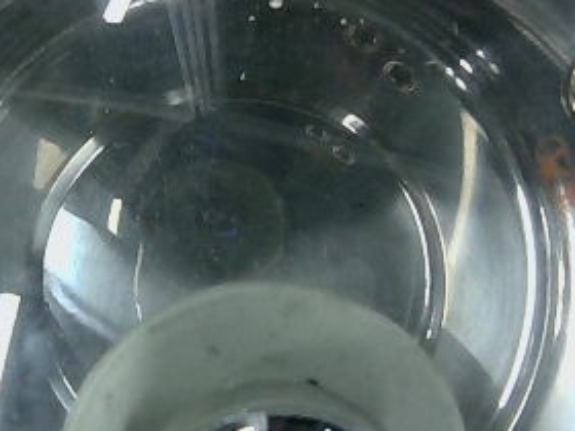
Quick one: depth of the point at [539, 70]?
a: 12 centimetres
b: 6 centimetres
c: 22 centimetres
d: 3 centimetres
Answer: c: 22 centimetres
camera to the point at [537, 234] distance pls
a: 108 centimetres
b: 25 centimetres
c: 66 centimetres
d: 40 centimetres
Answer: b: 25 centimetres
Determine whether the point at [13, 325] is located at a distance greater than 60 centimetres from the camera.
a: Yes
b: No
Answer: b: No
